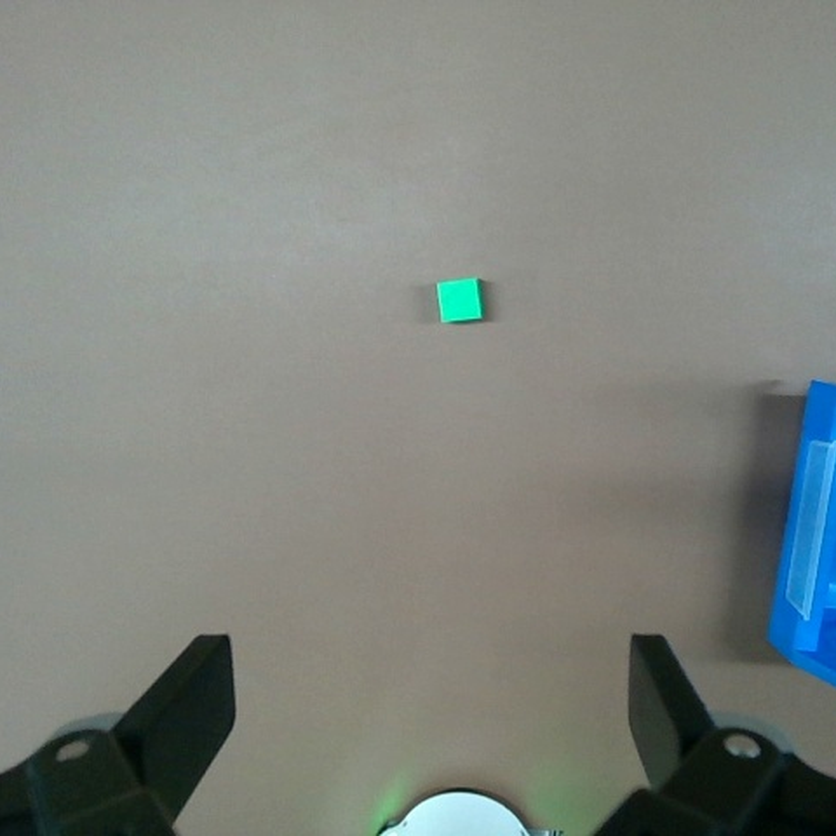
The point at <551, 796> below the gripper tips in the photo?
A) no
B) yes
B
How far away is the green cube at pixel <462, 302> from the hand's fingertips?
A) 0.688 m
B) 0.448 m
B
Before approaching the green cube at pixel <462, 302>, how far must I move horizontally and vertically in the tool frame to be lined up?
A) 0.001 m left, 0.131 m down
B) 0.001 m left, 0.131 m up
B
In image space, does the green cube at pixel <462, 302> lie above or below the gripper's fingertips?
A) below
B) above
B
